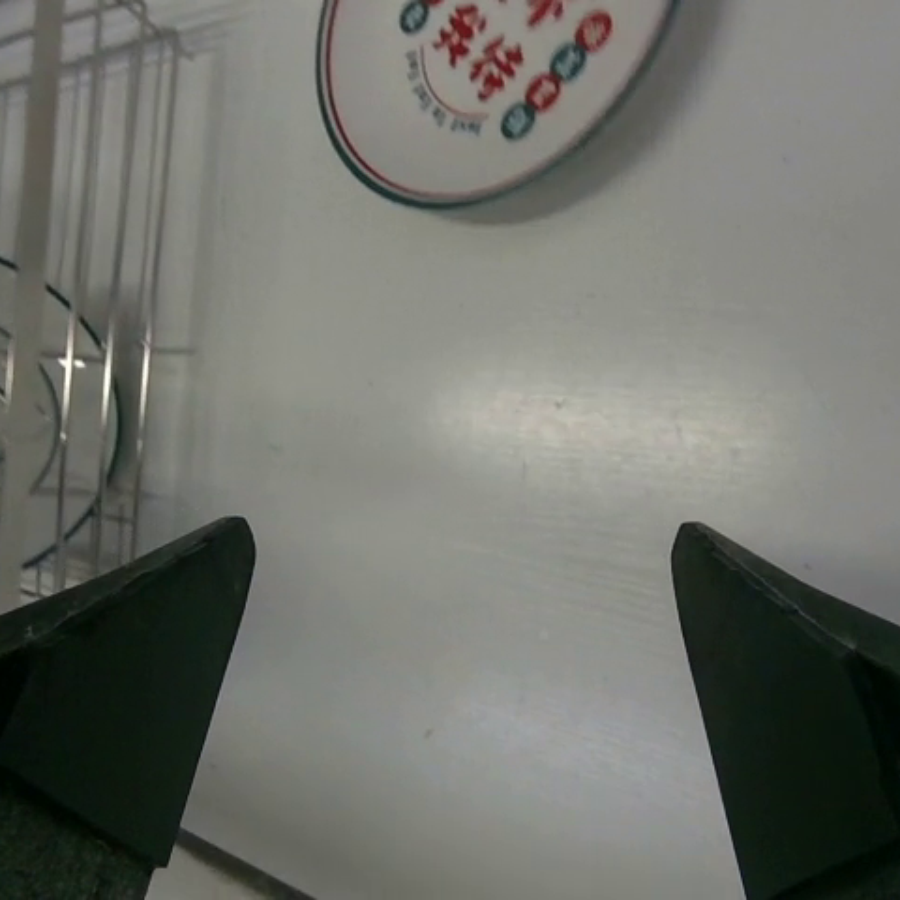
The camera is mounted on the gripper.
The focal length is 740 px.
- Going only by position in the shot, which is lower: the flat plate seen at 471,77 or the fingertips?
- the fingertips
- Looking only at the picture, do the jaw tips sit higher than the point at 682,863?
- yes
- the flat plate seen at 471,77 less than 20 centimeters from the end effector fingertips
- no
